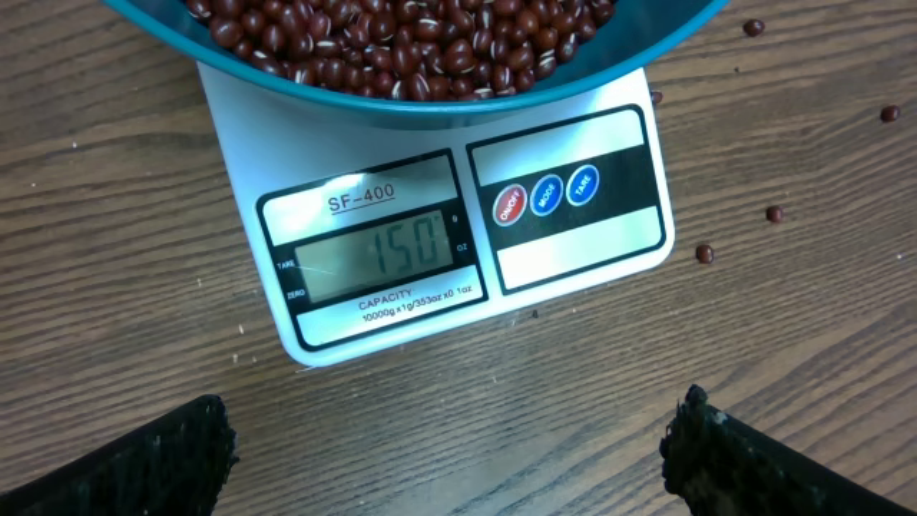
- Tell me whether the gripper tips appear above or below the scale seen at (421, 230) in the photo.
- The gripper tips appear below the scale seen at (421, 230) in the photo.
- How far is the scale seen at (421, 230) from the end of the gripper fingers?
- Around 3.2 in, I'd say.
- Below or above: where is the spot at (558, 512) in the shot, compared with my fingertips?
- In the shot, the spot at (558, 512) is below the fingertips.
